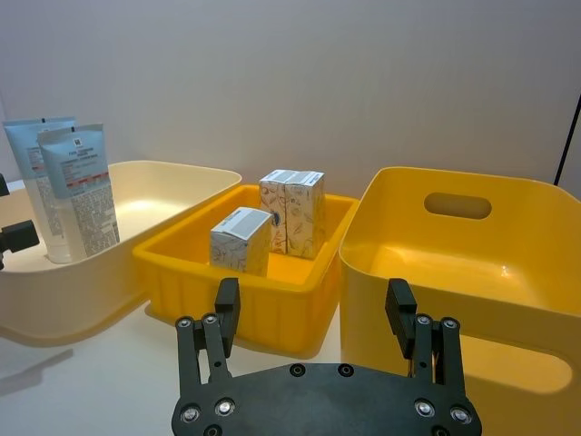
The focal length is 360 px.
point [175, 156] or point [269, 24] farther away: point [175, 156]
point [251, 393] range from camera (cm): 11.4
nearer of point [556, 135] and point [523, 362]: point [523, 362]
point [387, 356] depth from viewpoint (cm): 23.4
